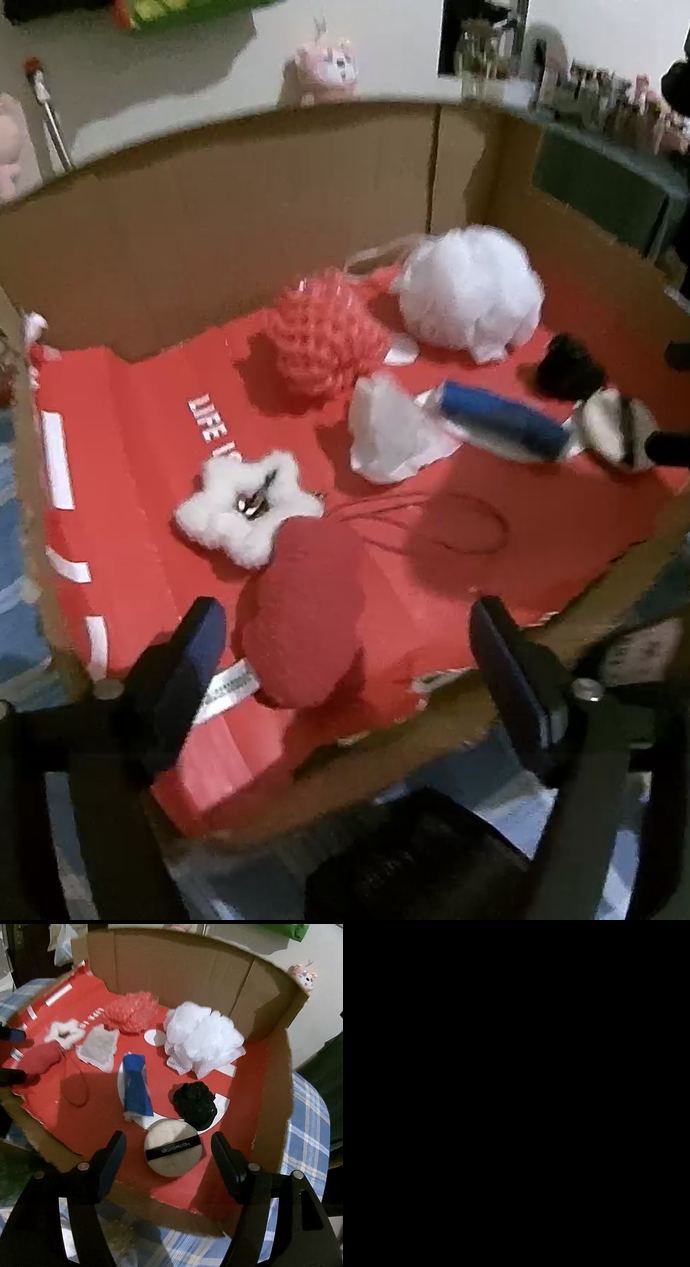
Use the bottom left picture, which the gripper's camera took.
Range to the round powder puff at (x=173, y=1148), in mm?

The depth is 140 millimetres.

Where along the depth axis is the blue roll at (x=136, y=1087), counting from the camera, in mm?

Estimated at 157 millimetres.

How far is it from the round powder puff at (x=173, y=1148) over to the blue roll at (x=136, y=1087), in mm?

~68 millimetres

If I'm looking through this camera, how far away is the surface at (x=152, y=1227), in mm?

It's 118 millimetres away.

